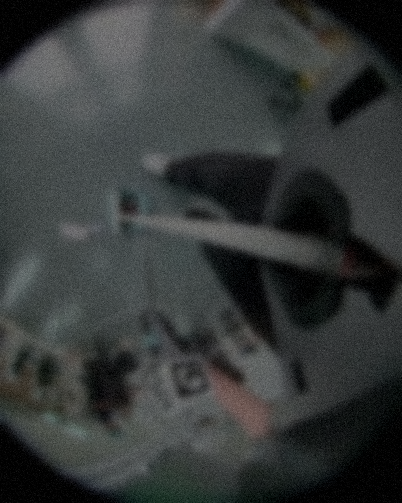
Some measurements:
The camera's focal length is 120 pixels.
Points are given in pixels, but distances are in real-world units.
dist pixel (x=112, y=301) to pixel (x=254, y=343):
2518 mm.
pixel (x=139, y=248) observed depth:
832 mm.
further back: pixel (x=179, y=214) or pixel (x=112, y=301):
Pixel (x=112, y=301).
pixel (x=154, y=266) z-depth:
982 mm.
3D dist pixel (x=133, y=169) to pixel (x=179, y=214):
419 mm.
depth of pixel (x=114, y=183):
544 mm.
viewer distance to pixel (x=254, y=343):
1855 mm.
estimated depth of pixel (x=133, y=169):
547 mm.
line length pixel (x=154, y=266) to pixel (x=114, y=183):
694 mm.
